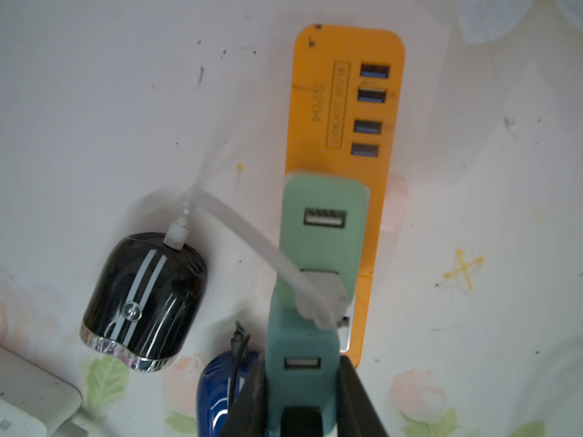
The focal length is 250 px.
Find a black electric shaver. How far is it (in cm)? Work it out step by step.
Pixel: (147, 298)
Opposite edges: (99, 280), (192, 321)
Size in the image = √((192 - 99)² + (321 - 280)²) = 102 px
Real size ≈ 5.8 cm
Distance = focal length × real size / size in the image = 250 × 5.8 / 102 = 14.2 cm
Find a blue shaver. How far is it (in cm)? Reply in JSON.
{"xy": [218, 389], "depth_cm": 15.1}
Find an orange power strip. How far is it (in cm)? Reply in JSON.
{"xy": [339, 98], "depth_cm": 11.3}
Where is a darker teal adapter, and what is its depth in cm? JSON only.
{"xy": [299, 363], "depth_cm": 7.7}
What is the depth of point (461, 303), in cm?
16.2
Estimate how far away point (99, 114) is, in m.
0.149
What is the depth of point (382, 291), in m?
0.163
